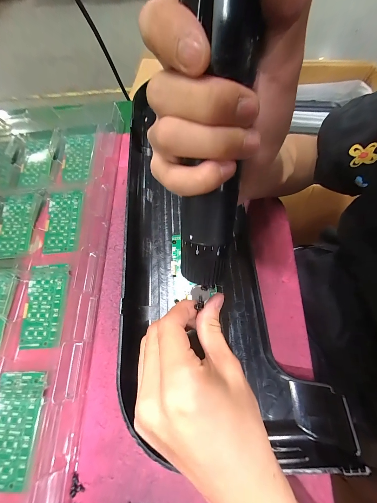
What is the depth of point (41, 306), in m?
0.26
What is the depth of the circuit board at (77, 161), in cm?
35.0
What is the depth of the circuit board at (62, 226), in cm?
30.3
